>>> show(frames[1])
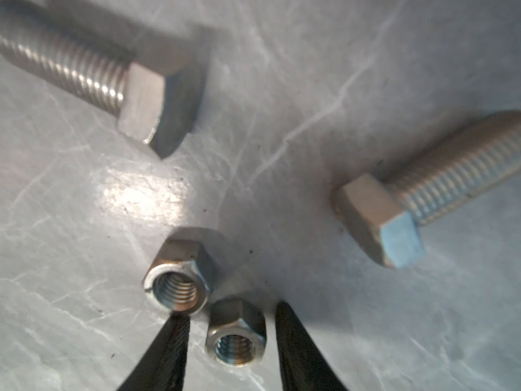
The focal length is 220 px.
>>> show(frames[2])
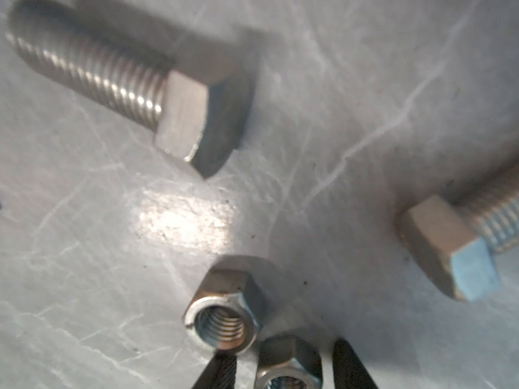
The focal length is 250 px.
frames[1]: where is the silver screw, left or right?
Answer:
right
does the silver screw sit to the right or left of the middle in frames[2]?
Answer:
right
